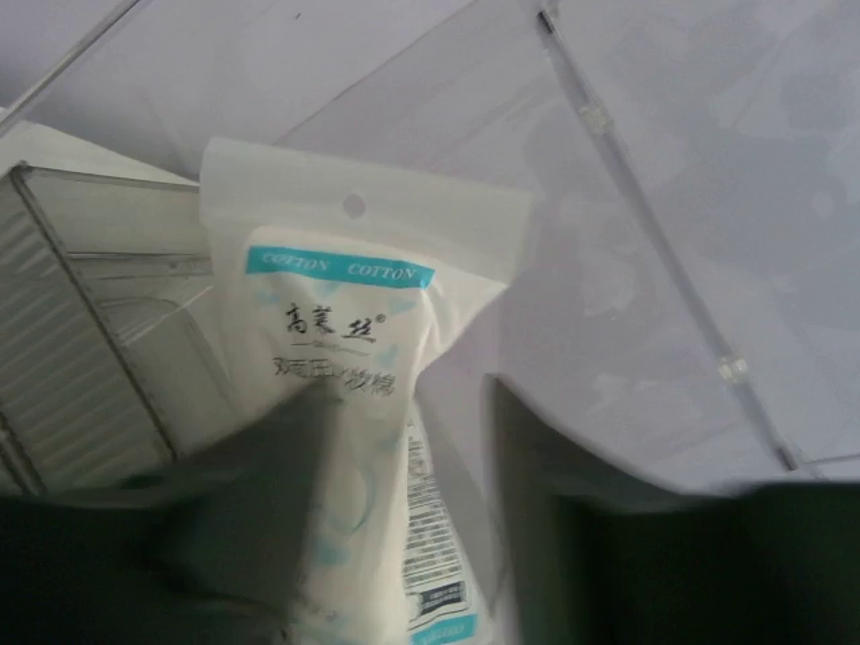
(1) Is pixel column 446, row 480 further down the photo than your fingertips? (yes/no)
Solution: Yes
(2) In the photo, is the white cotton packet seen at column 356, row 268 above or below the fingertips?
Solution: Above
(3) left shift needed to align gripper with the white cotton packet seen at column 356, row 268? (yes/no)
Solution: Yes
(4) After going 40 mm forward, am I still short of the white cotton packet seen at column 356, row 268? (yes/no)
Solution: No
